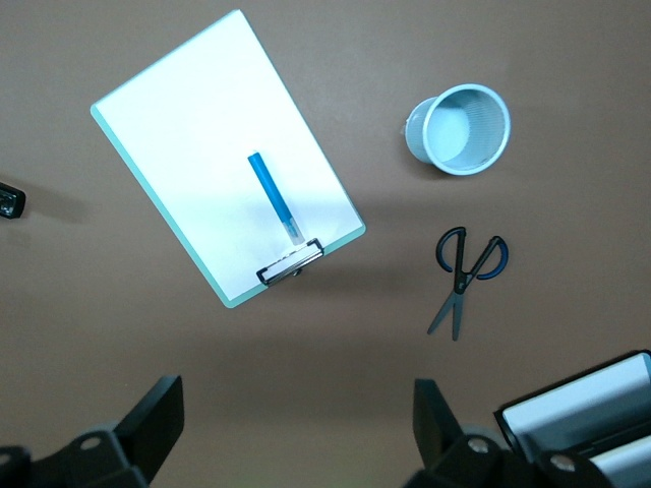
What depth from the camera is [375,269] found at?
1.763ft

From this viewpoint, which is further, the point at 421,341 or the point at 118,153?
the point at 421,341

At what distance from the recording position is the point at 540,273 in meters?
0.54

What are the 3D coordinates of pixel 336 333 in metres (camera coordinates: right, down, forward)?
(0.012, 0.125, 0.559)

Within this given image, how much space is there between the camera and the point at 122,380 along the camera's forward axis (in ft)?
1.88

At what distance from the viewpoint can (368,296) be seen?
546 millimetres

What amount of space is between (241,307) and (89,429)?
314 millimetres

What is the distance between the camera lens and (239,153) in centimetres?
49.6

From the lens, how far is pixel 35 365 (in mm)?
565

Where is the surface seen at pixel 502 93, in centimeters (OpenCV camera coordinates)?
(21.7, -18.9, 48.4)

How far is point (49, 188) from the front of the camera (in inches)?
19.87

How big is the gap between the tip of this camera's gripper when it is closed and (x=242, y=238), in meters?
0.38

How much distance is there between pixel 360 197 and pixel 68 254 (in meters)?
0.40

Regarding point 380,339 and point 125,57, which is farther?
point 380,339

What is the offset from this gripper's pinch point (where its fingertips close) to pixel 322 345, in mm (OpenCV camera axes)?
(4, 83, 400)

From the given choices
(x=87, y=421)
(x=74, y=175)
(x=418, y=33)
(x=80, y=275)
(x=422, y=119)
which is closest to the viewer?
(x=422, y=119)

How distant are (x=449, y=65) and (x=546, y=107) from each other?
13.5cm

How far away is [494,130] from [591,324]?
340mm

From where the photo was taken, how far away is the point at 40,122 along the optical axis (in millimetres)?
485

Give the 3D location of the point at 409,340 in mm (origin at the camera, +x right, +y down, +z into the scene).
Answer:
(116, 135, 563)

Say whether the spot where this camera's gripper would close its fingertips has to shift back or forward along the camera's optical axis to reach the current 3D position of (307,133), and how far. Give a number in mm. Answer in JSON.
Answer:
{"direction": "forward", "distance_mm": 327}

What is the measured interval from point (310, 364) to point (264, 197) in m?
0.25

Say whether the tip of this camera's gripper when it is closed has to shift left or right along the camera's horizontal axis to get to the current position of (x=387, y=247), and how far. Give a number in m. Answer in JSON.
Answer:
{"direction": "right", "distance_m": 0.090}

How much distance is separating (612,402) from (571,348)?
0.10 m

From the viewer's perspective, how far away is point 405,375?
0.58 metres

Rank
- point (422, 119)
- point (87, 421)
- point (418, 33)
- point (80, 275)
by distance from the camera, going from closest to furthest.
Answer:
1. point (422, 119)
2. point (418, 33)
3. point (80, 275)
4. point (87, 421)

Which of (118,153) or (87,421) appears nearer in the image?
(118,153)
